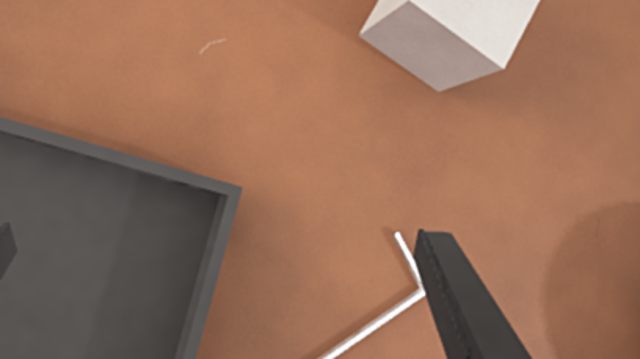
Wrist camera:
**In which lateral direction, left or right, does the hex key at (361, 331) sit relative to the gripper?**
right

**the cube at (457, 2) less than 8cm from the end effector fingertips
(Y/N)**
N

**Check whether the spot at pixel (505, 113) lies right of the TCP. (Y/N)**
Y

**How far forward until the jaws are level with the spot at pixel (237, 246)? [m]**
0.05m

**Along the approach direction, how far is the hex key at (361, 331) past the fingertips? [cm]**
4cm

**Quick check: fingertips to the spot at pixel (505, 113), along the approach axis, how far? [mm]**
104mm

